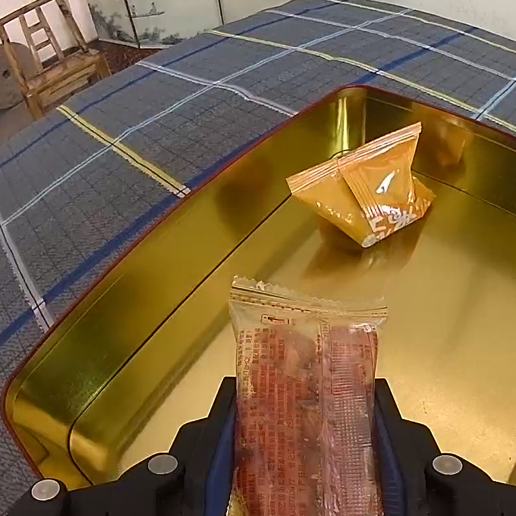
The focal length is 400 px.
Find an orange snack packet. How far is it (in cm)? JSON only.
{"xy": [369, 200], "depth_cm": 18.0}
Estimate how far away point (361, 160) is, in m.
0.177
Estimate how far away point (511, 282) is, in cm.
18.4
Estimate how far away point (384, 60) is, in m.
0.349
